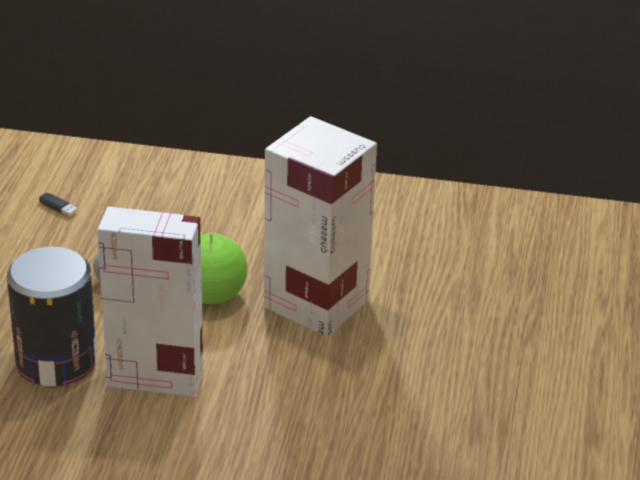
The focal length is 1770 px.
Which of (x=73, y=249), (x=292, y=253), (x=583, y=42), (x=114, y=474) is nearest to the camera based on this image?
(x=114, y=474)

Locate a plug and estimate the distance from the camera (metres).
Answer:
[57, 204], 1.821 metres

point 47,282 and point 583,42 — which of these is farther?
point 583,42

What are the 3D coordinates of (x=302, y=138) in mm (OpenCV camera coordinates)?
(-16, -93, 1612)

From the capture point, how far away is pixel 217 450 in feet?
5.057

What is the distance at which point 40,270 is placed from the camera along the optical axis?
1.563m

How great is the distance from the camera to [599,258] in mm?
1783

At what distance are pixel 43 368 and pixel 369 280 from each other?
327 millimetres

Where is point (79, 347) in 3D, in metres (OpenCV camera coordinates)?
(-0.216, 0.096, 1.585)

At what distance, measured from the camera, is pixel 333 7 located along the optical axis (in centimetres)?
206.2

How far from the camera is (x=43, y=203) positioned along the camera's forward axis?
1830 millimetres

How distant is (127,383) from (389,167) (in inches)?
26.43

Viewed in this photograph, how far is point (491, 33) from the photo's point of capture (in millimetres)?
2046

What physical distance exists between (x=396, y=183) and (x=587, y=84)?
1.039ft

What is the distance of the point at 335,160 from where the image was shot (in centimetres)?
158.4

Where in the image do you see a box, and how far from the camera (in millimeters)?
[151,300], 1538 millimeters

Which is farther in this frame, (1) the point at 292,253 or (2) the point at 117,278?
(1) the point at 292,253

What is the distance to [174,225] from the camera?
150.9 cm

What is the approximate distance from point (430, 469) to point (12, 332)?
1.300ft
